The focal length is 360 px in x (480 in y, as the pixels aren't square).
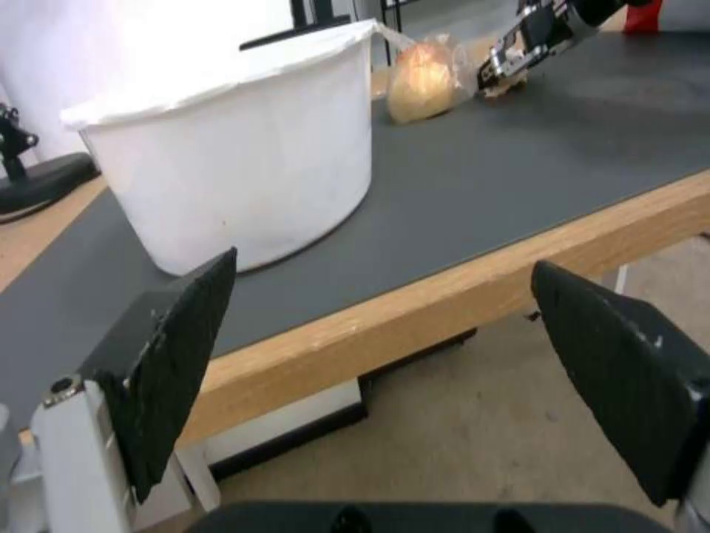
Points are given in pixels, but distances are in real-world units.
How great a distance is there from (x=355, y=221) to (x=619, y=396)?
20.1 cm

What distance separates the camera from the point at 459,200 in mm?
259

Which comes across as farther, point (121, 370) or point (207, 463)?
point (207, 463)

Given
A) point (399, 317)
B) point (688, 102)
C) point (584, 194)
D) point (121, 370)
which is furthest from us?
point (688, 102)

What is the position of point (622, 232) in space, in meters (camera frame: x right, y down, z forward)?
(0.154, -0.015, 0.204)

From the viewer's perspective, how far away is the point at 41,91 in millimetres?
670

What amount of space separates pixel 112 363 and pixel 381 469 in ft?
3.263

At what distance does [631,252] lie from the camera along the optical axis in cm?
21.0

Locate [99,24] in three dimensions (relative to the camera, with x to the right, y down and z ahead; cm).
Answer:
(-47.1, -33.8, 65.6)

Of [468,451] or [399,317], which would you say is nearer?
[399,317]

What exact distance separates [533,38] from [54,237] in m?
0.524

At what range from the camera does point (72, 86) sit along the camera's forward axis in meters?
0.678

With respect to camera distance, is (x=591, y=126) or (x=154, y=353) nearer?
(x=154, y=353)

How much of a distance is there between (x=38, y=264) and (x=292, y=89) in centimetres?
29.6

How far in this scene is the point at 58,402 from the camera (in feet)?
0.228

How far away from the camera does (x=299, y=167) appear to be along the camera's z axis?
21.9cm

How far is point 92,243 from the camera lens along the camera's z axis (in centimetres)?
33.7

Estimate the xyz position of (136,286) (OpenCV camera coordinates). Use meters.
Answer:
(-0.159, 0.010, 0.260)

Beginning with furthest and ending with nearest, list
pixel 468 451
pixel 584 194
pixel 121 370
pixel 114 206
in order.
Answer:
pixel 468 451 > pixel 114 206 > pixel 584 194 > pixel 121 370

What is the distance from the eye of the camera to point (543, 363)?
3.647 feet

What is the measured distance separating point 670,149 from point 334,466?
952 mm

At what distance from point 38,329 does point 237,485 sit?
914mm

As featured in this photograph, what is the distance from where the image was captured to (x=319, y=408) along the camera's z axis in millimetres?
1097
